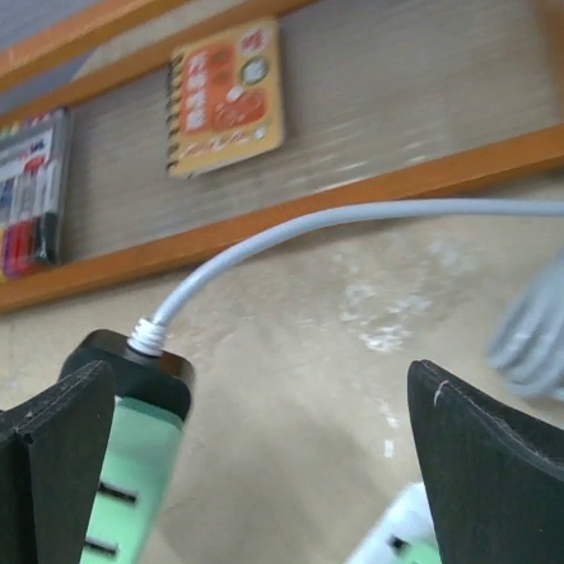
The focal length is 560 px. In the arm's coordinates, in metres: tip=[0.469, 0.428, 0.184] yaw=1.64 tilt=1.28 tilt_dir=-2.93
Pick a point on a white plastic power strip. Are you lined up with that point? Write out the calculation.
White plastic power strip: pixel (404, 525)
Going straight down, the gripper lands at: (395, 442)
Error right in the image ≈ 0.007 m
Error up in the image ≈ -0.040 m
Image right, in the arm's axes = (cos(yaw), sin(yaw)) = (cos(1.64), sin(1.64)) = (-0.069, 0.998)
Image up, in the arm's axes = (-sin(yaw), cos(yaw)) = (-0.998, -0.069)
Move = error right × image right + error up × image up = 0.007 × (-0.069, 0.998) + (-0.040) × (-0.998, -0.069) = (0.039, 0.010) m
Target = tip + move = (0.469, 0.428) + (0.039, 0.010) = (0.508, 0.438) m
Distance to move = √(0.039² + 0.010²) = 0.040 m
Lined up (within 0.02 m)? 0.040 ≥ 0.02, so no
